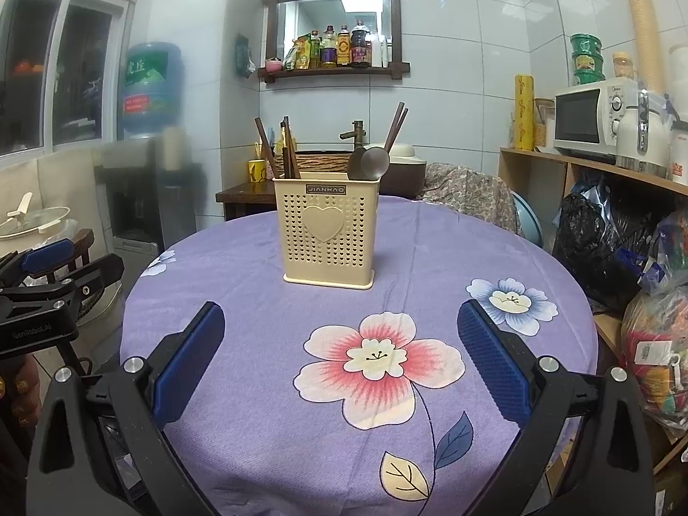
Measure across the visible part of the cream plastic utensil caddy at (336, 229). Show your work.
Physical size ~ 13.2 cm
Edge pixels: (279, 226), (375, 232)
Apparent size = sqrt((375 - 279)**2 + (232 - 226)**2) = 96 px
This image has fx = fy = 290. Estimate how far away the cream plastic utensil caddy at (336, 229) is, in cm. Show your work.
Depth = focal length * physical size / apparent size = 290 * 13.2 / 96 = 39.9 cm
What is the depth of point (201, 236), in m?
0.598
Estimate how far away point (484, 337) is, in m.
0.089
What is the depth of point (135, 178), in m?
0.916
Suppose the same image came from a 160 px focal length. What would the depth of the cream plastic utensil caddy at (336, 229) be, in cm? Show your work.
Depth = focal length * physical size / apparent size = 160 * 13.2 / 96 = 22.0 cm
